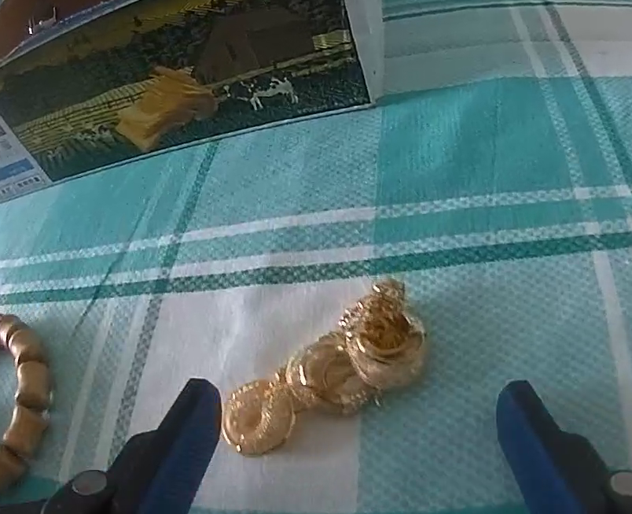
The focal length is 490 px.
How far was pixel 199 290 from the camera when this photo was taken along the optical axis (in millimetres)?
172

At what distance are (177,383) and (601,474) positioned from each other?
127mm

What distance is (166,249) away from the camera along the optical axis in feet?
0.621

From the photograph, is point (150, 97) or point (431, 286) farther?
point (150, 97)

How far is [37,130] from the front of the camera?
0.709 ft

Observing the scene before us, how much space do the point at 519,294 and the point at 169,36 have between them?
16.6 centimetres

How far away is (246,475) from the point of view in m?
0.127

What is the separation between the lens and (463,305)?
141 millimetres

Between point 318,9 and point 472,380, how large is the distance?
0.145m

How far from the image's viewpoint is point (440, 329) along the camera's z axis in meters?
0.138

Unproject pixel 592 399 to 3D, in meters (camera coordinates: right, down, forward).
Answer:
(0.074, 0.039, 0.111)

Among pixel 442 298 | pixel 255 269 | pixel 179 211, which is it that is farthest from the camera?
pixel 179 211

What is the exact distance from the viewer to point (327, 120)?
21.2 cm

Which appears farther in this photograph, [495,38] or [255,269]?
[495,38]

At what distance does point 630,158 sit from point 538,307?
7.9 cm

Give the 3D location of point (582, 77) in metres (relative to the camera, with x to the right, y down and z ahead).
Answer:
(0.122, -0.084, 0.188)

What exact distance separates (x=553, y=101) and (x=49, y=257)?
0.797ft

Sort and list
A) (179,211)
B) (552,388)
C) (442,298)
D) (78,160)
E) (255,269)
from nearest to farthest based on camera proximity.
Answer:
(552,388) < (442,298) < (255,269) < (179,211) < (78,160)

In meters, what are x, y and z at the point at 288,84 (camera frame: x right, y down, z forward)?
(-0.013, -0.075, 0.202)

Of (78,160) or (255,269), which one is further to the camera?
(78,160)

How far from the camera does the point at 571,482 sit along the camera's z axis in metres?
0.066

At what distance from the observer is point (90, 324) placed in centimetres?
17.7
